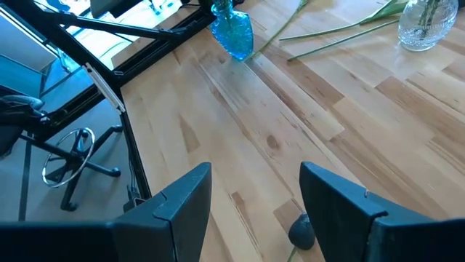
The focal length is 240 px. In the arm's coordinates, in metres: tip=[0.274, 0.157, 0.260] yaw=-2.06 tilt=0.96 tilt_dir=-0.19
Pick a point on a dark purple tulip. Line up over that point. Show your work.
Dark purple tulip: pixel (301, 231)
Going straight down, the gripper lands at: (320, 238)
Offset right in the picture ≈ -0.022 m
Offset up in the picture ≈ 0.007 m
Picture right, in the arm's axes = (cos(yaw), sin(yaw)) = (cos(-2.06), sin(-2.06)) = (-0.470, -0.883)
Picture up, in the arm's axes = (-sin(yaw), cos(yaw)) = (0.883, -0.470)
Move = offset right × picture right + offset up × picture up = -0.022 × (-0.470, -0.883) + 0.007 × (0.883, -0.470) = (0.017, 0.016) m
New position = tip + move = (0.274, 0.157) + (0.017, 0.016) = (0.291, 0.173) m
Length of the move = √(0.017² + 0.016²) = 0.023 m
Lined up before the move (within 0.02 m)? 0.023 ≥ 0.02, so no
